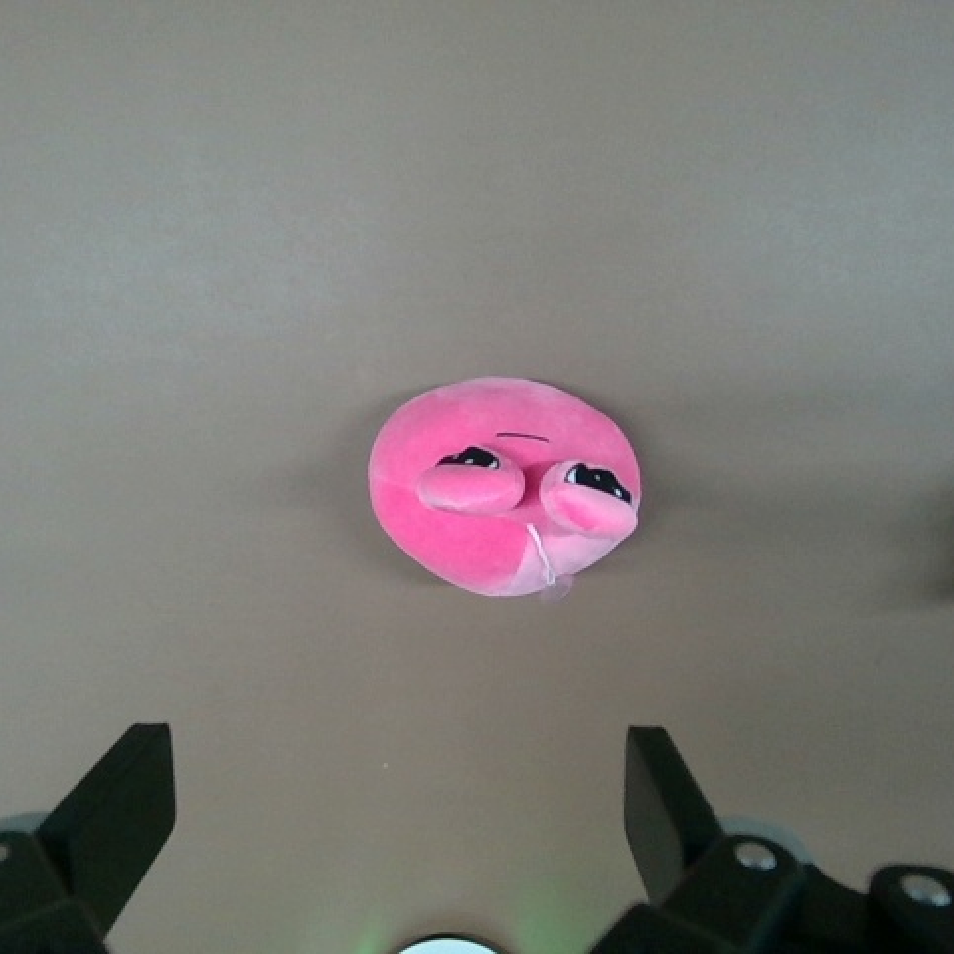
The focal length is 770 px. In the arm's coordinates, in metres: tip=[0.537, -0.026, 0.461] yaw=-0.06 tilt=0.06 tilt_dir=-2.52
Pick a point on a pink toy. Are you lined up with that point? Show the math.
Pink toy: pixel (503, 481)
Where the gripper would land: (457, 519)
Offset right in the image ≈ 0.028 m
Offset up in the image ≈ 0.029 m
Image right, in the arm's axes = (cos(yaw), sin(yaw)) = (cos(-0.06), sin(-0.06)) = (0.998, -0.060)
Image up, in the arm's axes = (-sin(yaw), cos(yaw)) = (0.060, 0.998)
Move = offset right × image right + offset up × image up = 0.028 × (0.998, -0.060) + 0.029 × (0.060, 0.998) = (0.030, 0.027) m
New position = tip + move = (0.537, -0.026) + (0.030, 0.027) = (0.567, 0.001) m
Length of the move = √(0.030² + 0.027²) = 0.040 m
Lined up (within 0.02 m)? 0.040 ≥ 0.02, so no
